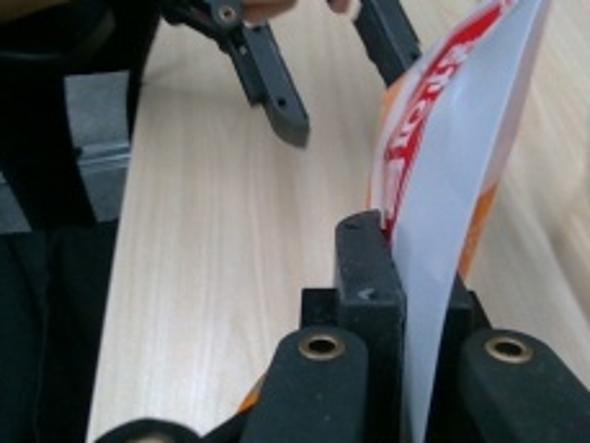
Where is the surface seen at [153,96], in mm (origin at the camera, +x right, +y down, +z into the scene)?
(-102, -91, 410)

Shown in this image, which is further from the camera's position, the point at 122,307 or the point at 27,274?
the point at 27,274

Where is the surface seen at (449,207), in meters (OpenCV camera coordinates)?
(0.021, -0.002, 0.076)

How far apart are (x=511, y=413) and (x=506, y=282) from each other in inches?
8.82

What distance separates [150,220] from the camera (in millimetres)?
334

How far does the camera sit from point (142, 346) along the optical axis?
282 millimetres

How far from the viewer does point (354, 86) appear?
14.90 inches

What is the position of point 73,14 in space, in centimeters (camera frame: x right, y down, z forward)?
(-15.8, -14.9, 40.7)

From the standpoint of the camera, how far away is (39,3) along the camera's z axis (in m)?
0.374

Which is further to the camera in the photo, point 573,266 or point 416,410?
point 573,266

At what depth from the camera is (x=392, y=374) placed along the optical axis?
0.257ft

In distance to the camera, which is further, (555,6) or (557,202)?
(555,6)

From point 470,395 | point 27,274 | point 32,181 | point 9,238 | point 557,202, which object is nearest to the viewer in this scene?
point 470,395

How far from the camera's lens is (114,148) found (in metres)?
1.374

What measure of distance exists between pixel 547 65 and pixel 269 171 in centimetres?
19.5

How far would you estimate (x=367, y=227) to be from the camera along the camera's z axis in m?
0.105

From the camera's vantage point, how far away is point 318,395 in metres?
0.062

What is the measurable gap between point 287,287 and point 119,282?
3.66 inches

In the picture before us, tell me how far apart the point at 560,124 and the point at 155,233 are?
246mm

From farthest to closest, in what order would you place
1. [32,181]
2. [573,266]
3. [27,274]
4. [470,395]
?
[32,181] → [27,274] → [573,266] → [470,395]

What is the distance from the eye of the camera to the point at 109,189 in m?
1.294

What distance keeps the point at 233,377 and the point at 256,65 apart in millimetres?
148

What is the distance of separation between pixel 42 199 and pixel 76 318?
20.8 cm
